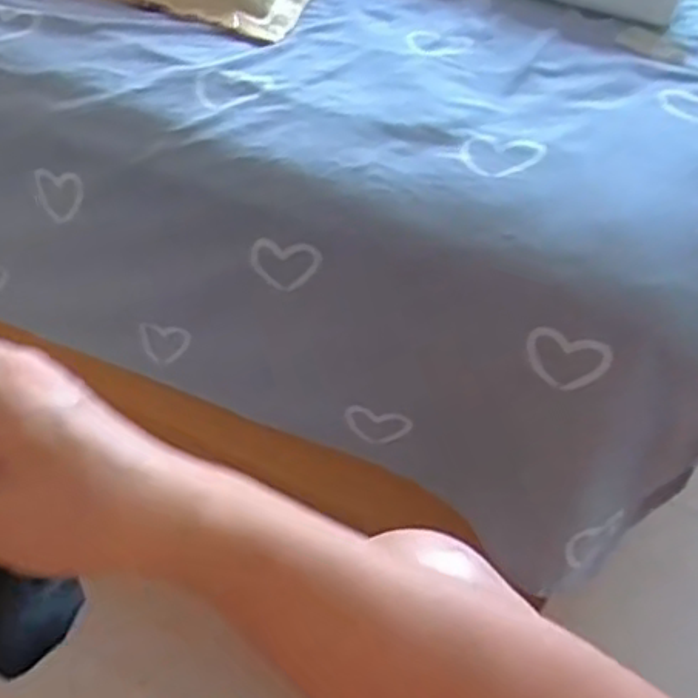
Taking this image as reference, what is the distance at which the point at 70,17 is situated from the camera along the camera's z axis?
0.666 metres

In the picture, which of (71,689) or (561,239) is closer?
(561,239)

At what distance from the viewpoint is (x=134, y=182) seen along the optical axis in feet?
2.004

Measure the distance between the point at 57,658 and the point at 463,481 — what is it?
429 mm

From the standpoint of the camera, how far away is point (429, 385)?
2.005 ft

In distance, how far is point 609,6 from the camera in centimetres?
76.8

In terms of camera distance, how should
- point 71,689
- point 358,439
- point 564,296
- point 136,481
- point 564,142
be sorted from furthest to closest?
point 71,689
point 358,439
point 564,142
point 564,296
point 136,481

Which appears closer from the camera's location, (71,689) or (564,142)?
(564,142)

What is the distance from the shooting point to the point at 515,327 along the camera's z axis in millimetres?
554

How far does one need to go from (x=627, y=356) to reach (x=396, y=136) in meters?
0.201

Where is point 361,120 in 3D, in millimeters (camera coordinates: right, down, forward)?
(8, -151, 596)

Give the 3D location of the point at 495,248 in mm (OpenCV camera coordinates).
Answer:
(86, -59, 536)

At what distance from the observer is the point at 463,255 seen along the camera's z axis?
1.789 feet

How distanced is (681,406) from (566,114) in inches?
8.21

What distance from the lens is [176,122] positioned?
0.587 meters

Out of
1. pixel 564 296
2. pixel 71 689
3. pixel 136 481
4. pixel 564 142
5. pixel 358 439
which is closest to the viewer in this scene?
pixel 136 481

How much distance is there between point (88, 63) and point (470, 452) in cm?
38.1

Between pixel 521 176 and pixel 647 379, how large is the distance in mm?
143

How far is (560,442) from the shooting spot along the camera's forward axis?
578mm

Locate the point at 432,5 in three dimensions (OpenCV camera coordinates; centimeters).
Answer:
(6.6, -27.5, 73.0)

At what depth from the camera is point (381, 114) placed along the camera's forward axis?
1.969 ft

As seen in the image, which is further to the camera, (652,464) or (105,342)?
(105,342)

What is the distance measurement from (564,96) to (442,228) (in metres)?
0.164
